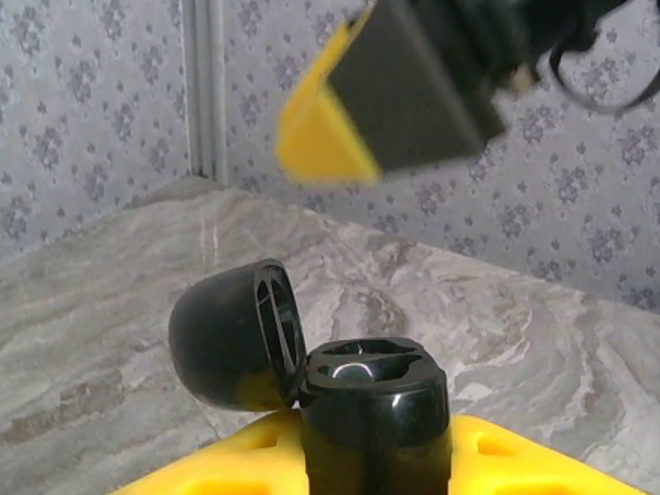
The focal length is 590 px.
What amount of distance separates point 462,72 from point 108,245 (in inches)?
23.45

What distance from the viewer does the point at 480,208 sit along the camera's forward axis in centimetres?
74.3

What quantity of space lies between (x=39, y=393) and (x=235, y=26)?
54.8cm

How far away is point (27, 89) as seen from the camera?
63.5 centimetres

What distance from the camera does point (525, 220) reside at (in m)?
0.719

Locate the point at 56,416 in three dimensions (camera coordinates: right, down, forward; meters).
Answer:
(-0.213, 0.131, 0.471)

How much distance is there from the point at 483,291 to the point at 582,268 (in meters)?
0.148

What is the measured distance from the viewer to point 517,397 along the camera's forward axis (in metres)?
0.518

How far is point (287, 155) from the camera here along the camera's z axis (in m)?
0.180

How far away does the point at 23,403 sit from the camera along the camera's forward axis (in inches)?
18.86

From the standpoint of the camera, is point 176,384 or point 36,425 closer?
point 36,425

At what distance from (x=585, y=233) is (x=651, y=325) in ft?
0.426

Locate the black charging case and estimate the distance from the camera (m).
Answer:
(370,465), 0.070 m

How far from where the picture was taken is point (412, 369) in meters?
0.077

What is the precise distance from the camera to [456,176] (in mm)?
741

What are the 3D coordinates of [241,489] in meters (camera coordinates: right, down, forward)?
(-0.010, 0.028, 0.070)

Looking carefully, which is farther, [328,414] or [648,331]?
[648,331]

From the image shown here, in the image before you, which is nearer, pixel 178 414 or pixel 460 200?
pixel 178 414
